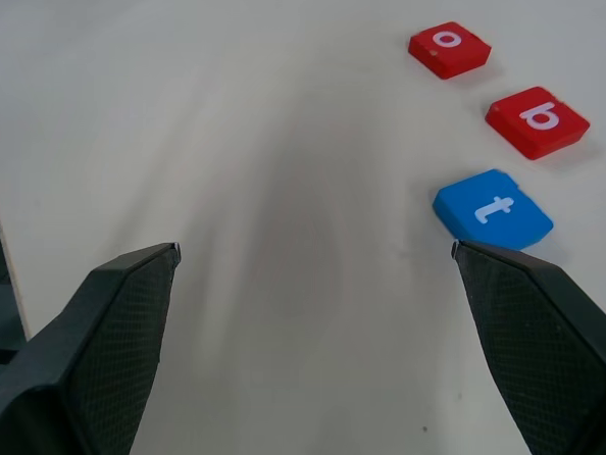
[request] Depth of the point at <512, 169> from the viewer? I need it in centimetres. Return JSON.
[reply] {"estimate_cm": 16.9}
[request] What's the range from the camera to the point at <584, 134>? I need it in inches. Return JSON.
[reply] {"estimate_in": 7.0}
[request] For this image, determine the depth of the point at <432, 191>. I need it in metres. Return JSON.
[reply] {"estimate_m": 0.165}
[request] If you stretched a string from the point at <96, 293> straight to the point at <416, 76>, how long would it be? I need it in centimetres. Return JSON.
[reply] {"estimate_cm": 19.6}
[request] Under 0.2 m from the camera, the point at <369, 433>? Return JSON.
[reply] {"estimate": true}
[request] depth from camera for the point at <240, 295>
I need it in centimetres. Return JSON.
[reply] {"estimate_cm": 14.3}
